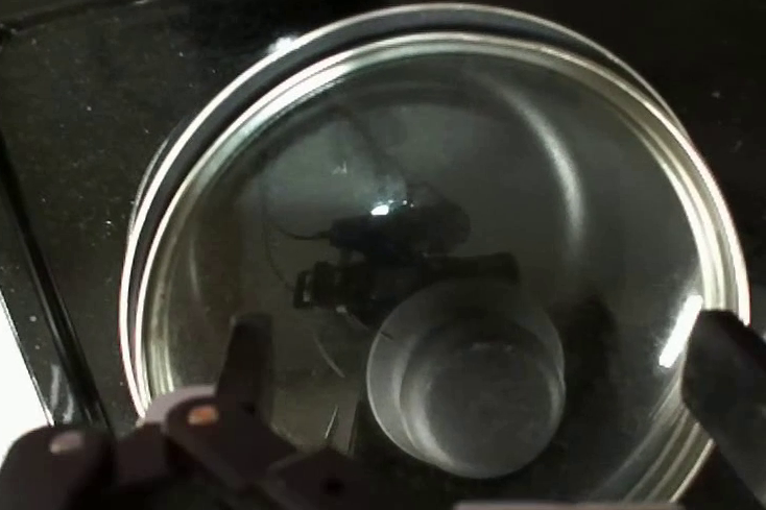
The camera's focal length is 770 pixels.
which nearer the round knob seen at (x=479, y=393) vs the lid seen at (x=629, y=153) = The round knob.
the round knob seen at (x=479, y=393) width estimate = 53 millimeters.
